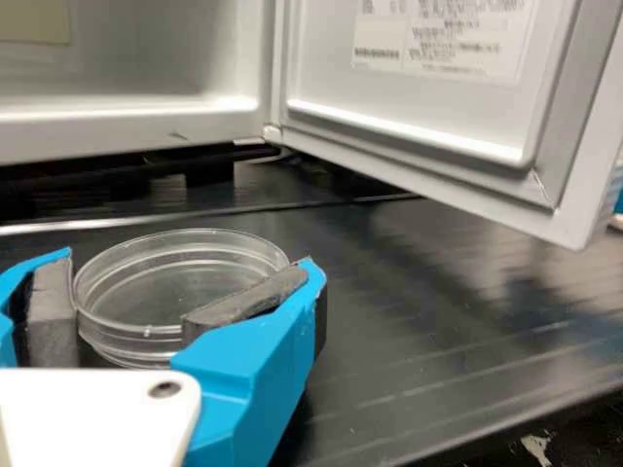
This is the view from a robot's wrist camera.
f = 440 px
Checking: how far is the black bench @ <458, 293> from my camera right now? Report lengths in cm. About 28.0 cm
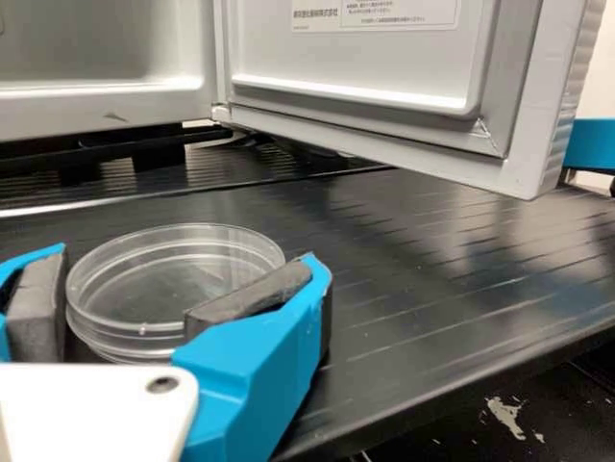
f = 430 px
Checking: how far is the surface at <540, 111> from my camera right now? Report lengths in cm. About 22.1 cm
